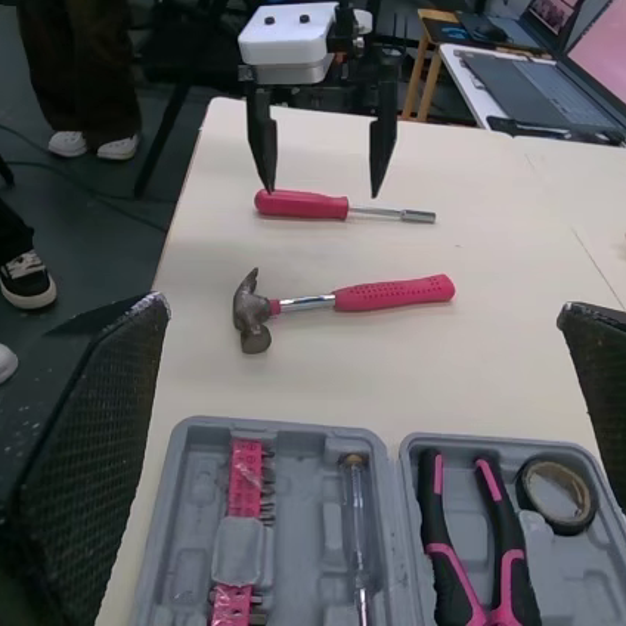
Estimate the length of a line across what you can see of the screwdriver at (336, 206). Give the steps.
True span: about 17.4 cm
Opposite edges: (254, 201), (432, 212)
Apparent span = sqrt((432 - 254)^2 + (212 - 201)^2) = 178 px
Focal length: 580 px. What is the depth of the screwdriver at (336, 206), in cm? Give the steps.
Depth = focal length * true span / apparent span = 580 * 17.4 / 178 = 56.7 cm
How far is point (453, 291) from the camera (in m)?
0.470
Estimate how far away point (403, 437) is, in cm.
33.5
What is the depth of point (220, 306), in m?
0.437
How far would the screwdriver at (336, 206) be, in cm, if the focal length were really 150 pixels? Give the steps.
Depth = focal length * true span / apparent span = 150 * 17.4 / 178 = 14.7 cm
